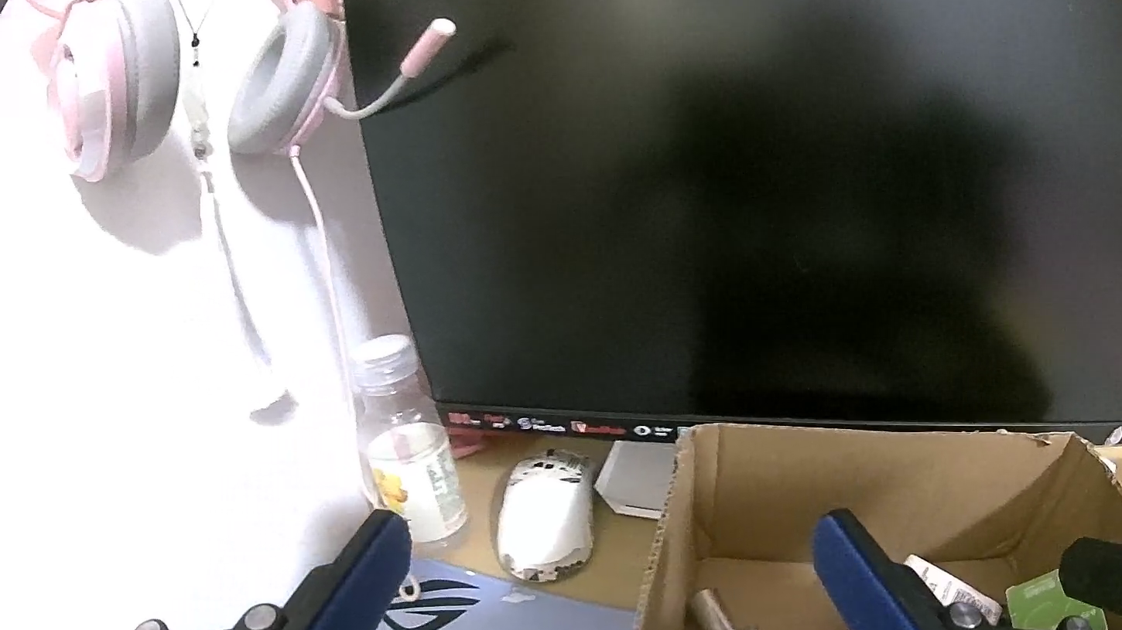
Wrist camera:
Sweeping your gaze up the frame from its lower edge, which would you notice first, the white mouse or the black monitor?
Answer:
The white mouse.
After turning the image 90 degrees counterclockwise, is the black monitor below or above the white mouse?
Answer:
Above.
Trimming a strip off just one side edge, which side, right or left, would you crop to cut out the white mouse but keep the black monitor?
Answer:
Left.
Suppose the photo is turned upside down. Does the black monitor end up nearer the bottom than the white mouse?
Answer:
Yes.
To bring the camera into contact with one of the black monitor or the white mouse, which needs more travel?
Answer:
The white mouse.
